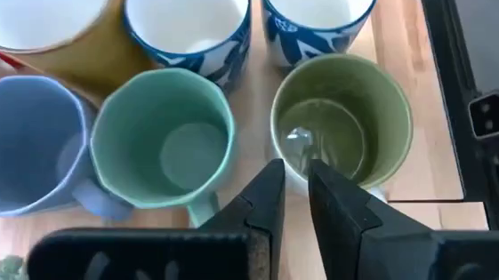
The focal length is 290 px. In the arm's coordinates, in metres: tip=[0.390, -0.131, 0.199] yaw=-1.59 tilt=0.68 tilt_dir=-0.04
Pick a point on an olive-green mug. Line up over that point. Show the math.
Olive-green mug: pixel (342, 120)
Where the gripper would land: (281, 204)
Gap right in the picture ≈ 0.059 m
Gap up in the picture ≈ 0.075 m
Picture right, in the arm's axes = (cos(yaw), sin(yaw)) = (cos(-1.59), sin(-1.59)) = (-0.019, -1.000)
Picture up, in the arm's axes = (-sin(yaw), cos(yaw)) = (1.000, -0.019)
Move = gap right * picture right + gap up * picture up = 0.059 * (-0.019, -1.000) + 0.075 * (1.000, -0.019) = (0.074, -0.060) m
Target = tip + move = (0.390, -0.131) + (0.074, -0.060) = (0.464, -0.191) m
Length of the move = sqrt(0.074^2 + (-0.060)^2) = 0.095 m
Lined up to begin with (within 0.02 m)? 0.095 >= 0.02, so no
